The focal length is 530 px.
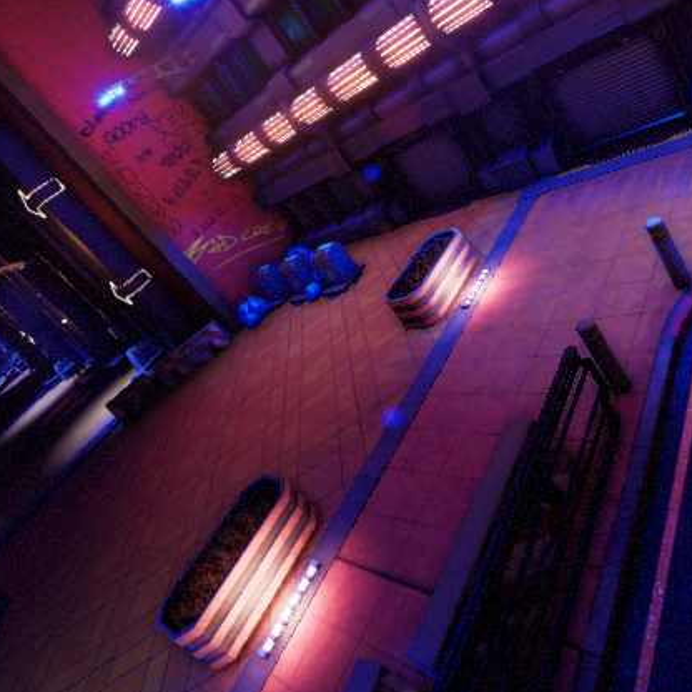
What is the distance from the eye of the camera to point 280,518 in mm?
7789

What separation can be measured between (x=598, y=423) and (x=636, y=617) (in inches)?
81.1

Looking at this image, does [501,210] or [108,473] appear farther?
[108,473]

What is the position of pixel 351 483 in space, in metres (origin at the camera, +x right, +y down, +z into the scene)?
(0.11, 2.02, 8.41)

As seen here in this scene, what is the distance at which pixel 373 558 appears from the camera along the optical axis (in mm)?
7072

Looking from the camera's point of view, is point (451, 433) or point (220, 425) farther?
point (220, 425)

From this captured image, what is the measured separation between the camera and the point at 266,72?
1499cm

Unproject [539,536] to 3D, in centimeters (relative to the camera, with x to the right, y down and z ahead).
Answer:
(191, 182, 537)

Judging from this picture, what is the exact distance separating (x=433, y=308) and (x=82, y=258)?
14.3m

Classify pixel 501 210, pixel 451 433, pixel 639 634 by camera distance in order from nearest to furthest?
pixel 639 634 < pixel 451 433 < pixel 501 210

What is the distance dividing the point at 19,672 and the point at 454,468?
899cm

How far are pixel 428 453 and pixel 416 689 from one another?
2896 mm

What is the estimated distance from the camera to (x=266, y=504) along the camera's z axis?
7877mm

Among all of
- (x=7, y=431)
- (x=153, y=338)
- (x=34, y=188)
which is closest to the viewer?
(x=34, y=188)

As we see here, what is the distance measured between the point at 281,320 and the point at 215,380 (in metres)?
2.54

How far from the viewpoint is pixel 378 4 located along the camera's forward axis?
35.6ft

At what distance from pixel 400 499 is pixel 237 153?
1292cm

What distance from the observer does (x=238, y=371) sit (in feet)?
49.8

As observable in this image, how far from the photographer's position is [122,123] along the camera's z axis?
1603 cm

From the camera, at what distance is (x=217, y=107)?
1731cm

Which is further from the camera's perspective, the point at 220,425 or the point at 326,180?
the point at 326,180

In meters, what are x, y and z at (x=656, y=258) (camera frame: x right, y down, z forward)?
(4.63, -1.31, 7.54)

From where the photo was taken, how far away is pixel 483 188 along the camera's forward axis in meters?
13.4
